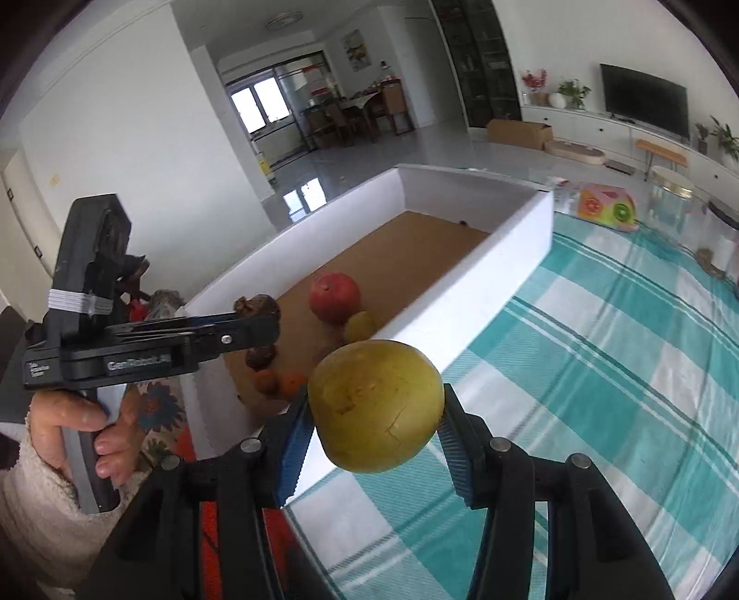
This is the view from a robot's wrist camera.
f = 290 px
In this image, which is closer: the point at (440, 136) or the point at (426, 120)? the point at (440, 136)
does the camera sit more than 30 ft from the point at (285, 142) no
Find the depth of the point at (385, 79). approx. 10.5 ft
